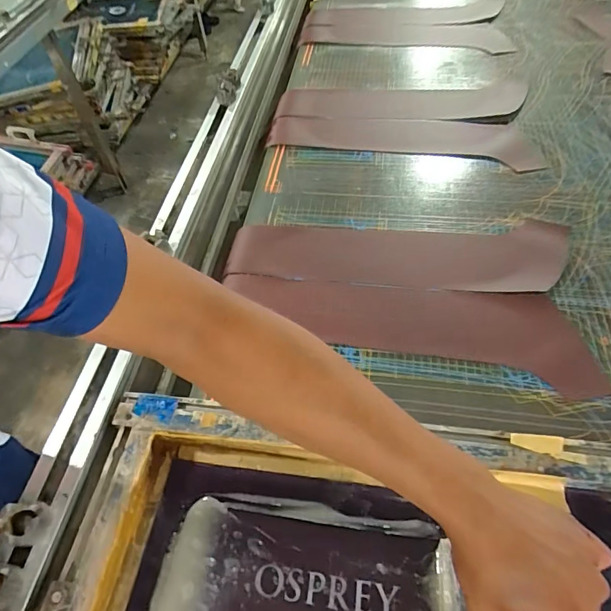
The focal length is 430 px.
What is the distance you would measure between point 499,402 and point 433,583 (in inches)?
7.73

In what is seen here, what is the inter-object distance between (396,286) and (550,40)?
72.4 cm

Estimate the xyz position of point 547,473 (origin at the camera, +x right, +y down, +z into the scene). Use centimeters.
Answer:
(22.8, 15.9, 40.6)

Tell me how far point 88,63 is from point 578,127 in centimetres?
175.9

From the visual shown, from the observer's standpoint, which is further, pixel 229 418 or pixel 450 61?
pixel 450 61

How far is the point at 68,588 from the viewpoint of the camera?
0.375 m

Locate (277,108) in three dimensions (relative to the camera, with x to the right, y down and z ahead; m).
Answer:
(-0.054, -0.375, 0.819)

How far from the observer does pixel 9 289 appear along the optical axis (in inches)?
8.22

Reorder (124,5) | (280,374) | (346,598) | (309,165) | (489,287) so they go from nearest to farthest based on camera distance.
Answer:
(280,374) < (346,598) < (489,287) < (309,165) < (124,5)

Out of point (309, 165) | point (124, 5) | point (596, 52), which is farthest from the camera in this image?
point (124, 5)

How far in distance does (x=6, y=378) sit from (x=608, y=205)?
5.407ft

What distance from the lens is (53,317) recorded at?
0.227 meters

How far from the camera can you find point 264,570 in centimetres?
39.8

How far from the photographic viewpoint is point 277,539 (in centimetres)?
41.3

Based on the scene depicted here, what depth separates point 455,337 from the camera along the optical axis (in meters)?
0.530

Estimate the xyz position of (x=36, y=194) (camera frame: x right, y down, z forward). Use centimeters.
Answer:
(-13.5, -5.6, 21.6)

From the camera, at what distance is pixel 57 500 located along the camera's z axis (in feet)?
1.376

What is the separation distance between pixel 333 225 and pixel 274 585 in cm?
46.1

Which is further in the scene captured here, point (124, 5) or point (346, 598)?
point (124, 5)

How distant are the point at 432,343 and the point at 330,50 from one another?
0.732m

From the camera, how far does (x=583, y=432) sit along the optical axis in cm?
45.0

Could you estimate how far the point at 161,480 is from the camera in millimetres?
448

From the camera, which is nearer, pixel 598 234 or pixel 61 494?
pixel 61 494
